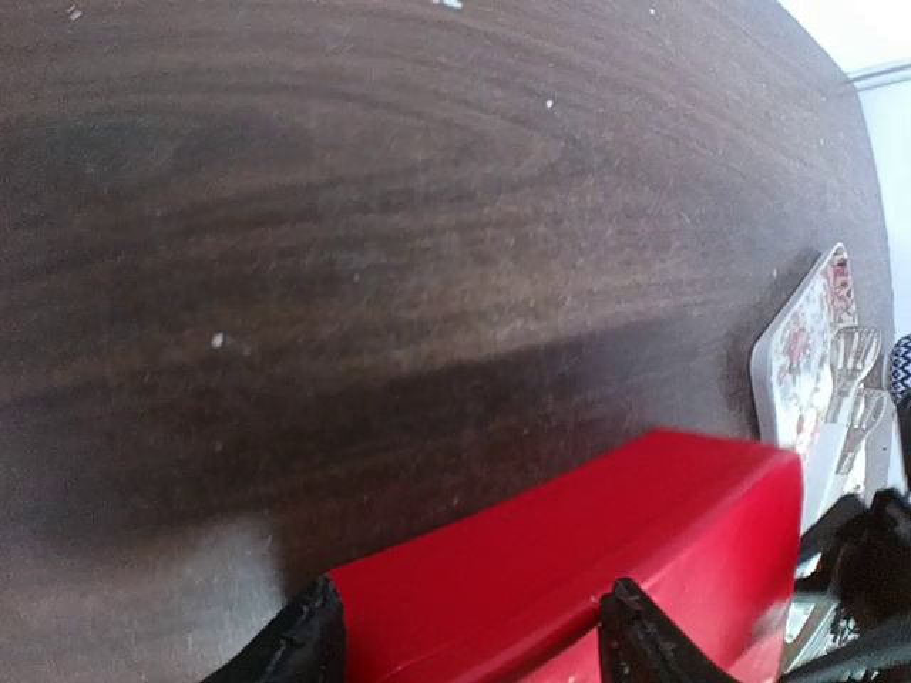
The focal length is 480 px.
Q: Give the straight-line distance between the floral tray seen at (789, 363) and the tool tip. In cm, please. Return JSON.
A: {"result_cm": 28.3}
